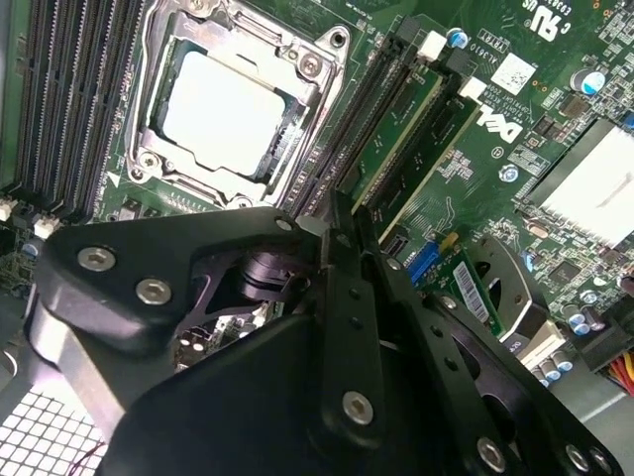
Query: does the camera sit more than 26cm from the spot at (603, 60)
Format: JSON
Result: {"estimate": false}
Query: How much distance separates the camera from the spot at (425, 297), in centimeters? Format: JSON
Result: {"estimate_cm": 11.9}
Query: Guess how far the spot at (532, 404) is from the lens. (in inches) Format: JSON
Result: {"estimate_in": 3.5}
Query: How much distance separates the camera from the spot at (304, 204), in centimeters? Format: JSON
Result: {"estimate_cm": 18.6}
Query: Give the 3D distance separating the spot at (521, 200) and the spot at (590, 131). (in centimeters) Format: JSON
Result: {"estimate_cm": 3.8}
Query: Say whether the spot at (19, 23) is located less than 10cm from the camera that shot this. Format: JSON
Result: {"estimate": false}
